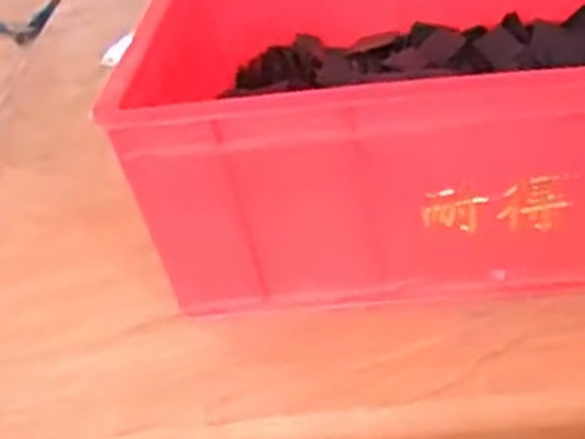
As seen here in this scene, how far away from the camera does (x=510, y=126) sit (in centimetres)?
50.7

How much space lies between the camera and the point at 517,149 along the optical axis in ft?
1.69

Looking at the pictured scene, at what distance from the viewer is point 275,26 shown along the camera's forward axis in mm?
770

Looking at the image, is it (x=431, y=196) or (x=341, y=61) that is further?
(x=341, y=61)

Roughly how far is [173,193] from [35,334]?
0.491ft

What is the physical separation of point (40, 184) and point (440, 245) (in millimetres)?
333

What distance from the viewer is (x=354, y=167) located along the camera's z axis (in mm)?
540

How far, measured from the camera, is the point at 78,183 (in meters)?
0.76

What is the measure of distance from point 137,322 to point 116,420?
0.07 meters

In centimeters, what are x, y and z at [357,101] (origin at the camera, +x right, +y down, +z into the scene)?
(3.4, -6.0, 51.4)

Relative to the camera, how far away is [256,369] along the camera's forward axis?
58.0cm

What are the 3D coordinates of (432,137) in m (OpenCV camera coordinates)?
(0.074, -0.043, 0.520)

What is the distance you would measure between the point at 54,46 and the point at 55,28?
38 millimetres

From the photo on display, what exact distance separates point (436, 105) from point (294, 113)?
73 mm

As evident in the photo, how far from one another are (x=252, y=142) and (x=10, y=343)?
0.710 ft

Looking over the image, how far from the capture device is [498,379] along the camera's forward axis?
0.53 meters

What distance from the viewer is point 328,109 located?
519mm

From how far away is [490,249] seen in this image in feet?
1.84

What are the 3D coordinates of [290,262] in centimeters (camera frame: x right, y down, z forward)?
(0.0, 2.5, 58.5)
